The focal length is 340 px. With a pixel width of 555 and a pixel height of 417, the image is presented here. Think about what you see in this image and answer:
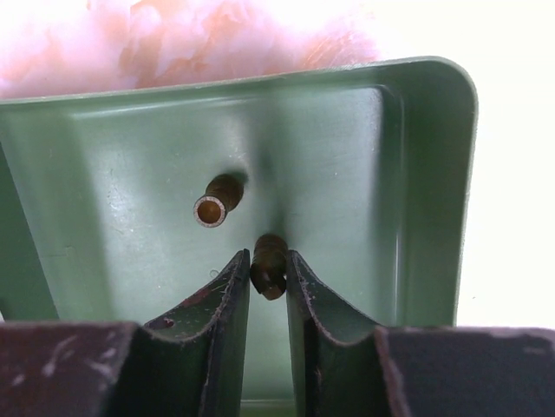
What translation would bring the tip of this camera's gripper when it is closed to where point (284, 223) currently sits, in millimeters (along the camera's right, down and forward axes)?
(7, -14, 18)

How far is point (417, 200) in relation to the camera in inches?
5.66

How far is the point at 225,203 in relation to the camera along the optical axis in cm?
13.6

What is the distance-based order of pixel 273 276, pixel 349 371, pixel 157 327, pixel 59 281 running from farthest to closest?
pixel 59 281, pixel 273 276, pixel 157 327, pixel 349 371

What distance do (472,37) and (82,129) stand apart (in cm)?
17.6

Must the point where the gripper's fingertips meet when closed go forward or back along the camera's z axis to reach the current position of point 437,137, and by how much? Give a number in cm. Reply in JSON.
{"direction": "back", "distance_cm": 3.3}

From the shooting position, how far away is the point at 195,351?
0.145 feet

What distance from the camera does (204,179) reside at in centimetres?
16.3

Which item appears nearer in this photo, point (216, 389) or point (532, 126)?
point (216, 389)

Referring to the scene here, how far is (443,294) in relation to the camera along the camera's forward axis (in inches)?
4.74

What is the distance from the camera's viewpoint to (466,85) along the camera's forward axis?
0.089 m

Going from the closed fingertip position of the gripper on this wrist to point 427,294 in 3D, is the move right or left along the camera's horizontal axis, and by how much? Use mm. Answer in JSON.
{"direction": "right", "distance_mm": 66}

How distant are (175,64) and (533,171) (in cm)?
16.7

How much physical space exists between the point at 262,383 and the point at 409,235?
0.400 ft

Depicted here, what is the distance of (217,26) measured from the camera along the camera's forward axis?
0.466ft

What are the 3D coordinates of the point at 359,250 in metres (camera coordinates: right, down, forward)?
(0.041, 0.020, 0.169)

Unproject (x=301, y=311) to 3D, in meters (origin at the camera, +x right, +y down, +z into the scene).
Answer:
(0.006, 0.025, 0.085)

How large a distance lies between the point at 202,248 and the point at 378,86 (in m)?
0.113

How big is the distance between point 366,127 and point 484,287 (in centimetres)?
10.3

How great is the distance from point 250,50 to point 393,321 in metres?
0.150

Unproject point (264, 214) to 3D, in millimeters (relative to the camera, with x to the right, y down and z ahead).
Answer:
(-7, 1, 166)

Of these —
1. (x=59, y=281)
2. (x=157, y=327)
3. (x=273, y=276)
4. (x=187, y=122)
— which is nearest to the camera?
(x=157, y=327)

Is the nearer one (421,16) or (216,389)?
(216,389)

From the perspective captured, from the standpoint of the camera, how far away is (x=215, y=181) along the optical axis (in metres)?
0.157

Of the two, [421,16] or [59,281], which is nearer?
[421,16]

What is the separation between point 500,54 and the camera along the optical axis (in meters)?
0.139

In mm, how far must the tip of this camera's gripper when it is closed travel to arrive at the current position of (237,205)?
29
